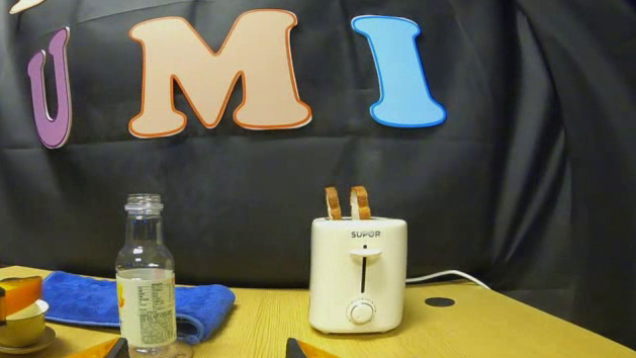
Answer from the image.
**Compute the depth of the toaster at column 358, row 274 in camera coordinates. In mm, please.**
Approximately 365 mm.

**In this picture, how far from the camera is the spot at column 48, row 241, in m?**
Approximately 0.534 m.

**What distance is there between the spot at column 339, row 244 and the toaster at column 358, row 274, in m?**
Approximately 0.047 m.

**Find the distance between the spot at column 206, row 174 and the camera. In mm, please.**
Approximately 575 mm.

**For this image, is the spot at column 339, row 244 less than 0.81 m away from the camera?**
Yes.

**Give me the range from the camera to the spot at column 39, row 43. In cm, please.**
Approximately 53.2 cm.

